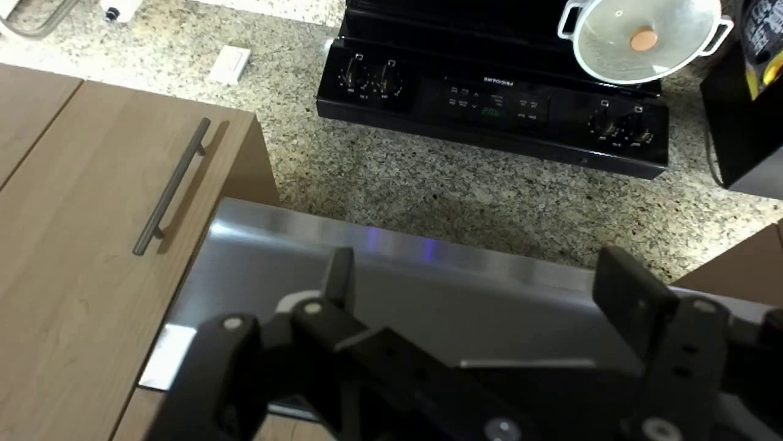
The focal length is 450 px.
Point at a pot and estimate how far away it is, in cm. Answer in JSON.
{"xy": [637, 38], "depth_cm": 85.9}
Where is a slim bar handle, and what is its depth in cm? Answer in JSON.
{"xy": [150, 231], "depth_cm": 52.1}
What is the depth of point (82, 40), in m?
1.08
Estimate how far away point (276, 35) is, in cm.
115.6
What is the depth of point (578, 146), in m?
0.98
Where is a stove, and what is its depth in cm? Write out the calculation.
Position in the image: (452, 71)
Edges: (336, 39), (661, 101)
Size in the image = sqrt((661 - 336)^2 + (101 - 39)^2) = 331 px
Actual size ≈ 76.8 cm
Depth = focal length * actual size / size in the image = 450 * 76.8 / 331 = 104.4 cm
